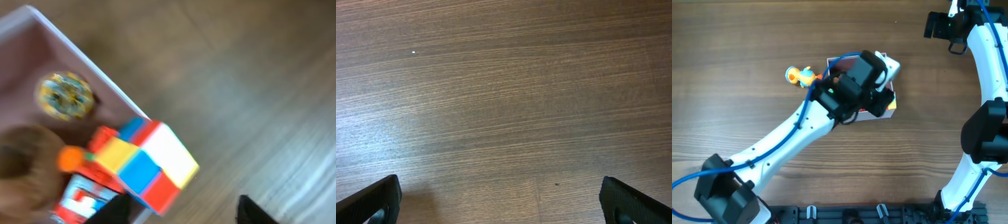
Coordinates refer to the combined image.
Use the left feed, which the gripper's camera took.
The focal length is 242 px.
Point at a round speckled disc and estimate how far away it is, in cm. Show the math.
Position in the image: (64, 95)
Opposite edges: (55, 117), (76, 76)
Size in pixels = sqrt((76 - 55)**2 + (117 - 76)**2) = 46 px
Actual size ~ 4.9 cm
Depth = focal length * actual size / size in pixels = 242 * 4.9 / 46 = 25.8 cm
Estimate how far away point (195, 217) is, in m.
0.289
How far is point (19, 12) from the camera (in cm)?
28.8
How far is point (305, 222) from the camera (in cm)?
32.9
